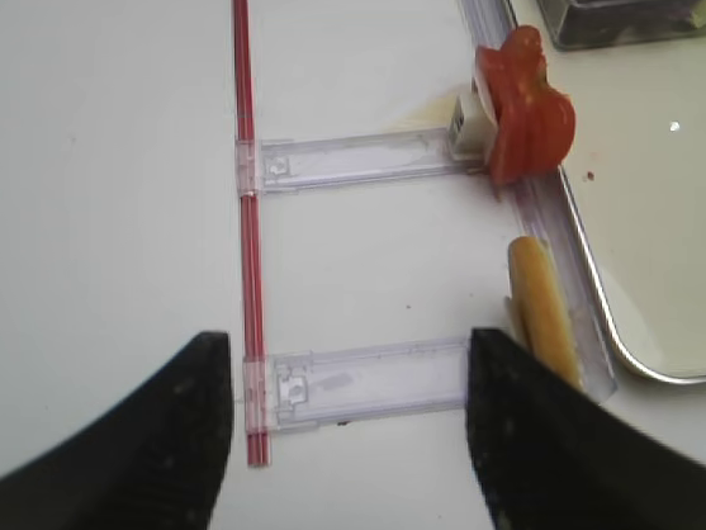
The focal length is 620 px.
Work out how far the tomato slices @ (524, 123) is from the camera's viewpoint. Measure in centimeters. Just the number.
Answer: 33
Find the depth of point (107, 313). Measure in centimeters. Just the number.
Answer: 35
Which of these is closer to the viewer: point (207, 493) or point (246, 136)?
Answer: point (207, 493)
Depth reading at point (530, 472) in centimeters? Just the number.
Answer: 9
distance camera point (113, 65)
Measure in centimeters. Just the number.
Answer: 42
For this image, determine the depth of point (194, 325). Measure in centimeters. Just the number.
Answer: 35
